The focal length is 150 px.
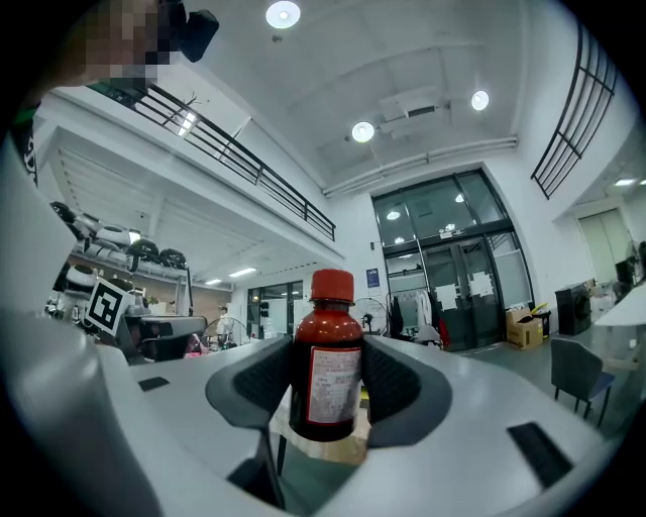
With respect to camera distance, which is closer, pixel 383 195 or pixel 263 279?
pixel 383 195

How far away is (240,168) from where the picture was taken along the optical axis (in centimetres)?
219.2

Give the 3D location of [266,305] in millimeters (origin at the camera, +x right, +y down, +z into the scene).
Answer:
(-2441, 1788, 5935)

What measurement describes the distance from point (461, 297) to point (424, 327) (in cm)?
143.8

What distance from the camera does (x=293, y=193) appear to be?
331.7 centimetres

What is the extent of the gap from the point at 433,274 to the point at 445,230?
4.160ft

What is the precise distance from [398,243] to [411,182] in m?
2.08

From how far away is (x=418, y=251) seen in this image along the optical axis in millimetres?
3706

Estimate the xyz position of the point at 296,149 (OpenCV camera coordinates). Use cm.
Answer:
(-80.8, -303.0, 353.6)

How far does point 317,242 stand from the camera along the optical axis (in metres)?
3.27

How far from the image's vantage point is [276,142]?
3.25 meters

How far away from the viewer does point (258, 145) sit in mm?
2743

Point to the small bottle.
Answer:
[326, 380]

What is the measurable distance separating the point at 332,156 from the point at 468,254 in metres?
5.08

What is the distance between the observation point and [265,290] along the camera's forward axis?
619.3 cm

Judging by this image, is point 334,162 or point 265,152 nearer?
point 265,152

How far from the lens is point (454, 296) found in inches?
119.80

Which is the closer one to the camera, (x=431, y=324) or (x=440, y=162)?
(x=431, y=324)
